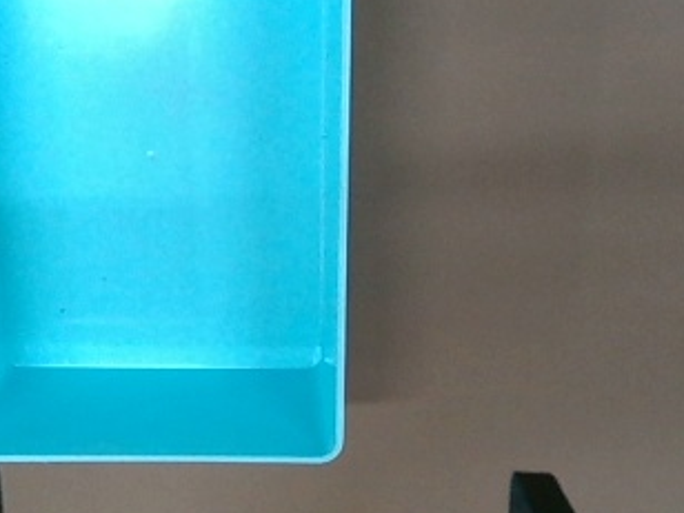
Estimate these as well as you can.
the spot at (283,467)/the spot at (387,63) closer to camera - The spot at (387,63).
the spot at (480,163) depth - 0.56 metres.
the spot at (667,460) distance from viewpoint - 0.65 metres.
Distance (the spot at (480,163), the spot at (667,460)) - 0.27 metres.
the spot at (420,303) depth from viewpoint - 0.60 metres.
